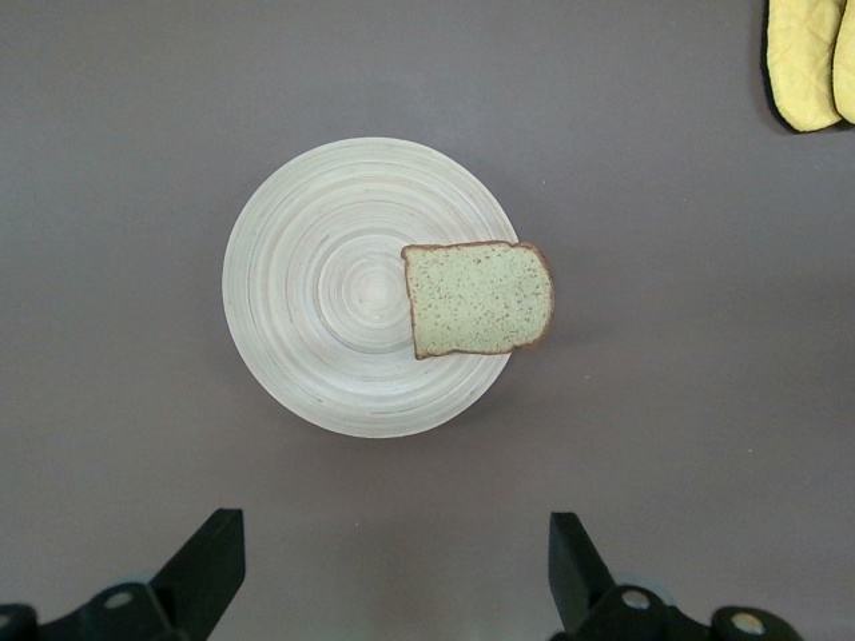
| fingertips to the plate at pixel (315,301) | 0.400 meters |
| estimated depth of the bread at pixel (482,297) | 0.498 meters |
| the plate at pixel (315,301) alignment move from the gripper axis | Left: 0.111 meters, then up: 0.055 meters |
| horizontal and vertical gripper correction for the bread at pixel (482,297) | Right: 0.059 meters, then up: 0.061 meters |
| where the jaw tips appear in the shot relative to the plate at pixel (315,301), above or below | Below |
